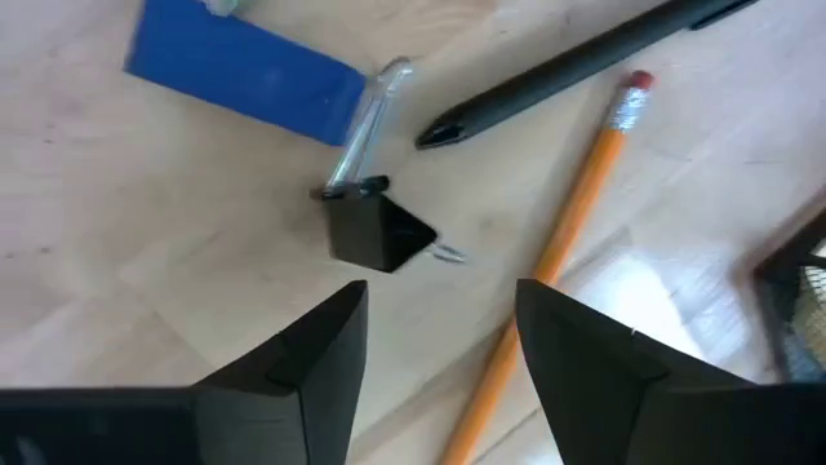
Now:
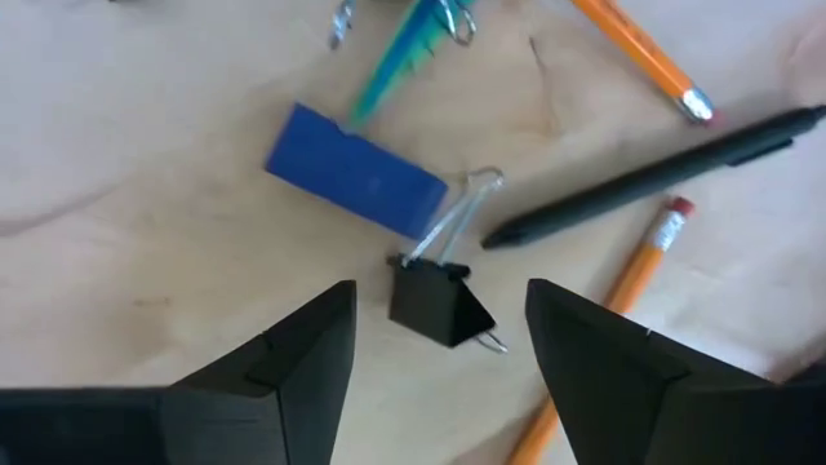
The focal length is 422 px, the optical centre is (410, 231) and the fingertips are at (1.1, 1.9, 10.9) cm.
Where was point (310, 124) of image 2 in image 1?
[172, 7]
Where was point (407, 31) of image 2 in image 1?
out of view
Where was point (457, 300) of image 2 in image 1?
[383, 216]
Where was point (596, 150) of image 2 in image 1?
[537, 21]
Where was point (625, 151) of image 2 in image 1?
[572, 20]
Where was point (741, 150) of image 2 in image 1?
[703, 7]
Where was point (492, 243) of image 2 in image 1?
[427, 141]
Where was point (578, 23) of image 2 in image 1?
out of view
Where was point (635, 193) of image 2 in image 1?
[588, 68]
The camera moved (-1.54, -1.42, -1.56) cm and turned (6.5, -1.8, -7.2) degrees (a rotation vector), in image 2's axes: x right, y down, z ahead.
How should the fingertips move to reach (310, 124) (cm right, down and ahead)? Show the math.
Match in image 1: (172, 7)
Lens distortion: small
Without the rotation = (172, 7) rotated by (-6.5, 1.8, 7.2) degrees = (226, 43)
Disparity in x = 226 - 310 = -84 px
Pixels from centre = 226 - 410 = -184 px
Depth = (focal length × move right - pixels from centre × move ahead) / disparity = (422 × (-1.54) - (-184) × (-1.56)) / (-84) = (-649.88 - 287.04) / (-84) = -936.92 / (-84) = 11.2 cm
Right of the camera = (x - centre x) × depth / focal length = (310 - 410) × 11.2 / 422 = -2.7 cm
Down from the camera = (y - centre y) × depth / focal length = (124 - 231) × 11.2 / 422 = -2.8 cm
From the fingertips = (right, down, depth) - fingertips = (-2.7, -2.8, 11.2) - (1.1, 1.9, 10.9) = (-3.8, -4.7, 0.3) cm
Would the fingertips close on that exact spot? no
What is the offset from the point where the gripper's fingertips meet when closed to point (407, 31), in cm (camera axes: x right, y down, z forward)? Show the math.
Match in image 1: out of view, so can't triangulate
Depth ≈ 10.9 cm
Right of the camera = (x - centre x) × depth / focal length = (407 - 410) × 10.9 / 422 = -0.1 cm
Down from the camera = (y - centre y) × depth / focal length = (31 - 231) × 10.9 / 422 = -5.2 cm
From the fingertips = (right, down, depth) - fingertips = (-0.1, -5.2, 10.9) - (1.1, 1.9, 10.9) = (-1.2, -7.1, 0.0) cm
Would the fingertips close on that exact spot? no
